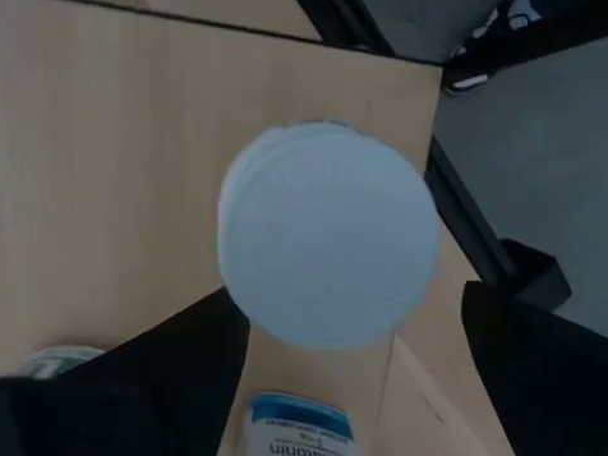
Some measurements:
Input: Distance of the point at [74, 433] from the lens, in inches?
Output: approximately 1.6 in
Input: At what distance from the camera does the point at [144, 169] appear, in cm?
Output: approximately 16.4 cm
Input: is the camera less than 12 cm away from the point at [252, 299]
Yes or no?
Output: yes
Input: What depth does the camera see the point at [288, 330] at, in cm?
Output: approximately 7.7 cm
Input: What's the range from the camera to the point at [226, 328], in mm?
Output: approximately 85 mm
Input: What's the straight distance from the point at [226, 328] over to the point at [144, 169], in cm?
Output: approximately 10.1 cm
